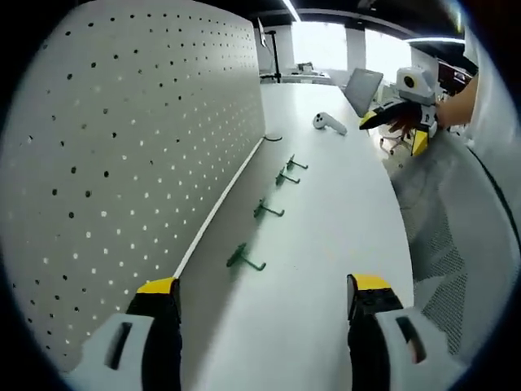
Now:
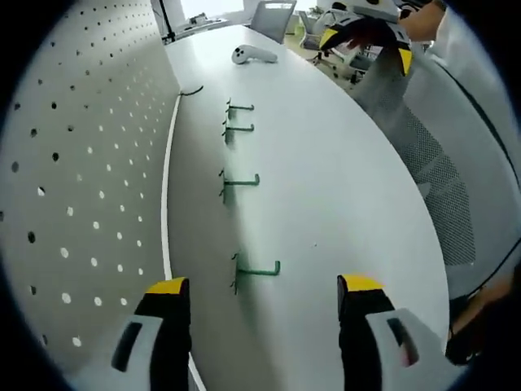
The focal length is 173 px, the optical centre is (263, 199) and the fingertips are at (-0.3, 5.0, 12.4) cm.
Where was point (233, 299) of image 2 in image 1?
[225, 268]
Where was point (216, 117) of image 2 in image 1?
[278, 165]
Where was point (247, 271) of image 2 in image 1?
[244, 258]
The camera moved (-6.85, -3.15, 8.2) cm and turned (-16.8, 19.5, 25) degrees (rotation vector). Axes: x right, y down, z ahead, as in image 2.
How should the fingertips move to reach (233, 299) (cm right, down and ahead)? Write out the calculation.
Match in image 1: (225, 268)
Lens distortion: too large to triangulate
Depth by eye ≈ 14.6 cm
Right of the camera ≈ -2.9 cm
Down from the camera ≈ 9.8 cm
From the fingertips = (right, down, depth) - fingertips = (-2.9, 9.8, 14.6) - (-0.3, 5.0, 12.4) = (-2.6, 4.8, 2.2) cm
Between the fingers? no
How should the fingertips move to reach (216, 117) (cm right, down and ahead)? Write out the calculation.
Match in image 1: (278, 165)
Lens distortion: too large to triangulate
Depth by eye ≈ 26.0 cm
Right of the camera ≈ -7.9 cm
Down from the camera ≈ -13.7 cm
From the fingertips = (right, down, depth) - fingertips = (-7.9, -13.7, 26.0) - (-0.3, 5.0, 12.4) = (-7.6, -18.7, 13.6) cm
Between the fingers? no
